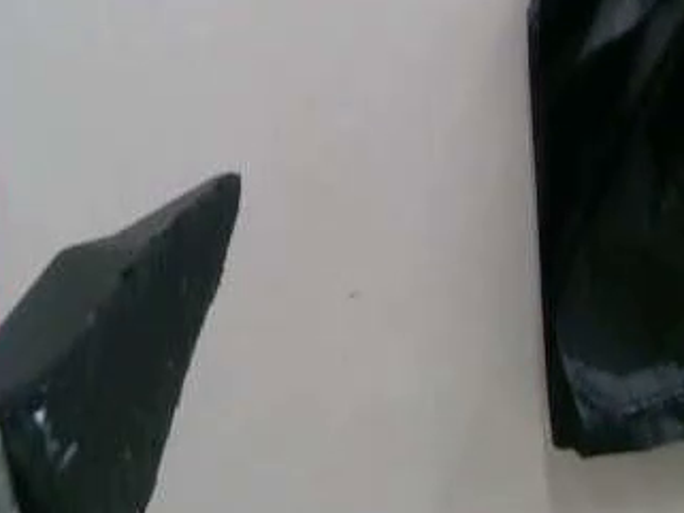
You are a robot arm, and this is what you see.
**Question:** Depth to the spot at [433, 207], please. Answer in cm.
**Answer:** 53.6 cm

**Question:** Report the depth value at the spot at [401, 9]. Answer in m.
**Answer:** 0.515 m

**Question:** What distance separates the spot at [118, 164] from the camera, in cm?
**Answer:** 55.3 cm

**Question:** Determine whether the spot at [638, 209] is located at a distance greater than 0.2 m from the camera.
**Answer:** Yes

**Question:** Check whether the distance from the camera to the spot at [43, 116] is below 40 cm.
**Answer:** No

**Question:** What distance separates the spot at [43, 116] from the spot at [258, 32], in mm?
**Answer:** 168 mm

